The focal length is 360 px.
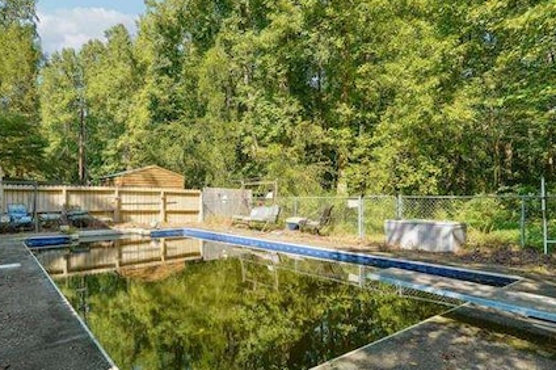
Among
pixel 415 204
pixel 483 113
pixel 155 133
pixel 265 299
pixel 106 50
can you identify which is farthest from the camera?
pixel 106 50

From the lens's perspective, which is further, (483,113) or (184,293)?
(483,113)

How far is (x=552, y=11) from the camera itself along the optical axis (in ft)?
28.2

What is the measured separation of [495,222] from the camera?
10.9 m

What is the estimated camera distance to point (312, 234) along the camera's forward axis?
10.6 m

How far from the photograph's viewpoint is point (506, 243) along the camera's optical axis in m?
8.18

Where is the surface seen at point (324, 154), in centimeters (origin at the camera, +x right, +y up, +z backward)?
(198, 130, -1610)

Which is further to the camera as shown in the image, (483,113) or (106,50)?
(106,50)

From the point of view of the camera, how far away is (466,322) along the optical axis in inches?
151

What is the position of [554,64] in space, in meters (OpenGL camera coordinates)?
(6.66, 2.87, -9.44)

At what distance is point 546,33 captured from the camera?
32.5 feet

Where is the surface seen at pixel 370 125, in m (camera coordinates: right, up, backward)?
(3.68, 2.36, -15.08)

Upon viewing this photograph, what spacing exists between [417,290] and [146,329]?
12.7 feet

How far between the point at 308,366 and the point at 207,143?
50.0 ft

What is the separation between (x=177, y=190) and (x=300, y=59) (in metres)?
7.59

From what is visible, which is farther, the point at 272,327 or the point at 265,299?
the point at 265,299

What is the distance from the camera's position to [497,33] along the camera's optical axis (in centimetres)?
1242

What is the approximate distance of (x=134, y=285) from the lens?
18.4 ft

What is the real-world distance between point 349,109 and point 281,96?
3.03m

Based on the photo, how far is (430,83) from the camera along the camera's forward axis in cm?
1174

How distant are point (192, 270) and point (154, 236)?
530cm

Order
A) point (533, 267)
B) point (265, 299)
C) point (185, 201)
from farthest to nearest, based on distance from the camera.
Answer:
point (185, 201) → point (533, 267) → point (265, 299)

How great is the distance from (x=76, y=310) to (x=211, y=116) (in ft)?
45.7
